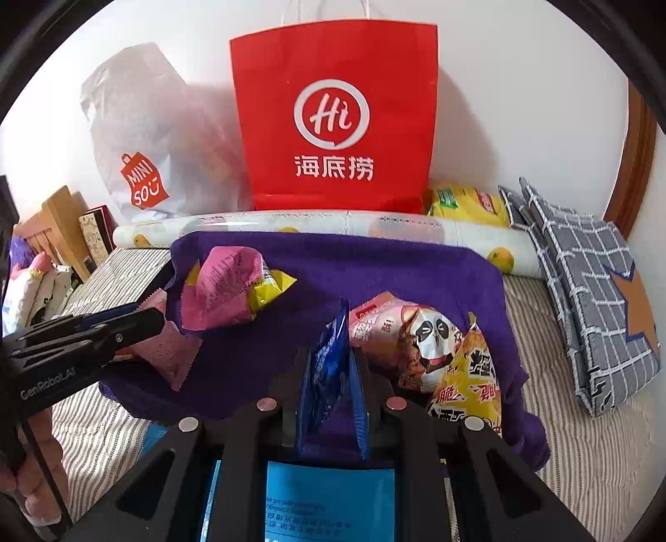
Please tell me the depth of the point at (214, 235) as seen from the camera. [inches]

11.1in, roughly.

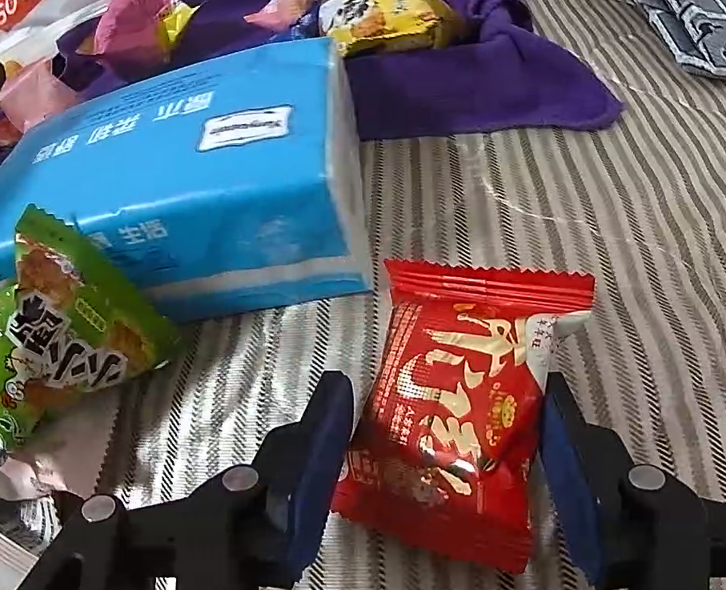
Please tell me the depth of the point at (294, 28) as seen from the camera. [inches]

8.8in, roughly.

